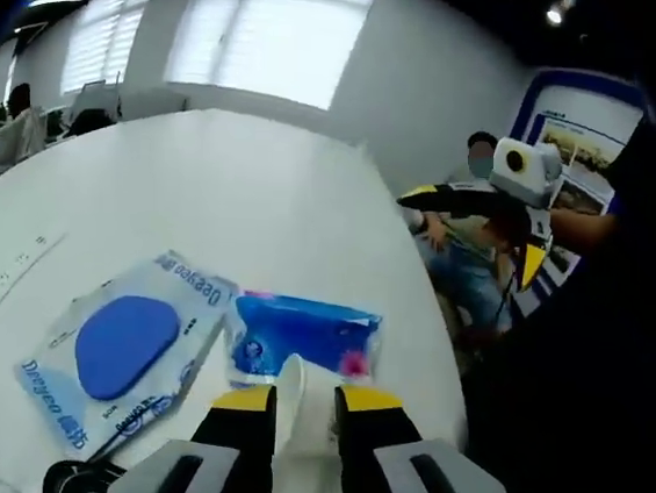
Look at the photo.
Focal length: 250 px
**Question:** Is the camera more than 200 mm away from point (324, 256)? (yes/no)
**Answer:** Yes

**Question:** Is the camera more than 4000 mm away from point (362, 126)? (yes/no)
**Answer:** No

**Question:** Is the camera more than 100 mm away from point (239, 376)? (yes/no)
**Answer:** Yes

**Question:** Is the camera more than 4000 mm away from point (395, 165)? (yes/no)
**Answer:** No

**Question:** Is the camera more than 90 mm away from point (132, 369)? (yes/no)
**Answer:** Yes

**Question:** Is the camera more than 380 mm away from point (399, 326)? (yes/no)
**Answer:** No

